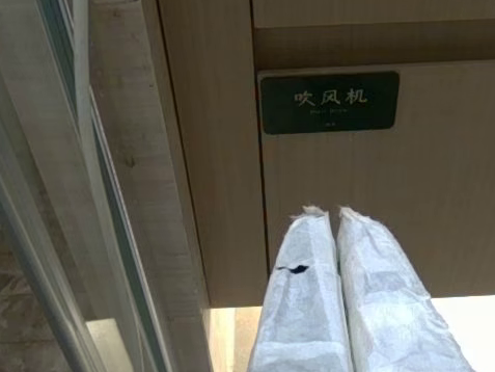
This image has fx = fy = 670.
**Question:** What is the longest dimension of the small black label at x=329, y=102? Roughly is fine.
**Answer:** 10 cm

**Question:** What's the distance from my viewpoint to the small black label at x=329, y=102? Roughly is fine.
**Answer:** 49 cm

